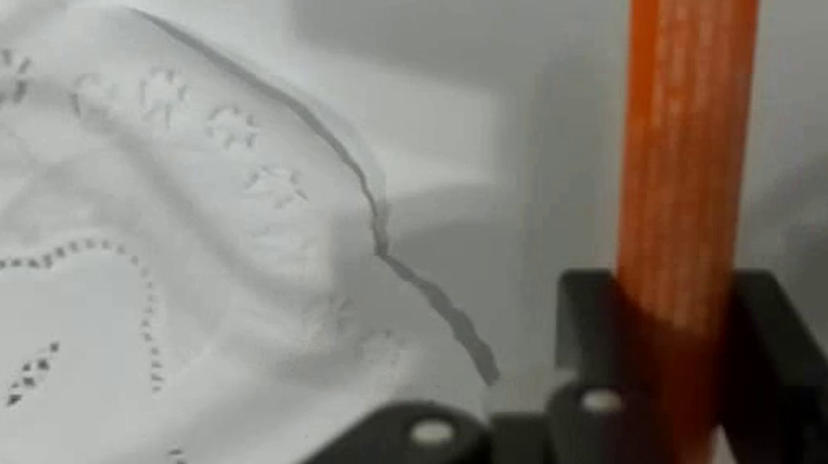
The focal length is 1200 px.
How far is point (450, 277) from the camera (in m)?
0.28
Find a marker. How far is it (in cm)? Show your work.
Pixel: (695, 70)
Edge pixels: (625, 78), (752, 87)
Apparent size = √((752 − 625)² + (87 − 78)²) = 127 px
Real size ≈ 1.6 cm
Depth = focal length × real size ÷ apparent size = 1200 × 1.6 ÷ 127 = 15.1 cm
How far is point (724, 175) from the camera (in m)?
0.15
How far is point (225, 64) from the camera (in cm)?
25.3
